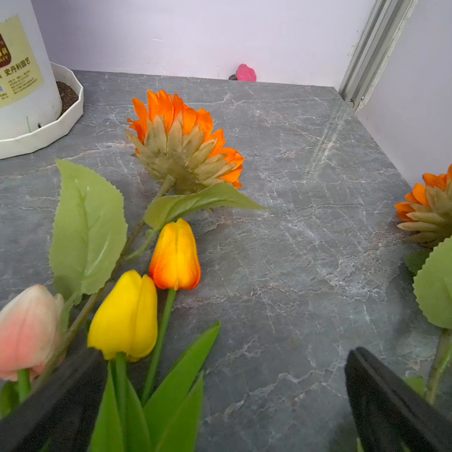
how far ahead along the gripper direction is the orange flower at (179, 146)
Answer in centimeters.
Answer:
11.9 cm along the approach axis.
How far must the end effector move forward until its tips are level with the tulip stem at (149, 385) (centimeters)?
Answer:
Estimated 1.9 cm.
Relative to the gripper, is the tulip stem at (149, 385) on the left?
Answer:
yes
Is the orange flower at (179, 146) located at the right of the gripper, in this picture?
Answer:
no
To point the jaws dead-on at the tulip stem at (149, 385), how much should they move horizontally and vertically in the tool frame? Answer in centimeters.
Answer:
The gripper should go 3.9 cm left and 4.3 cm down.
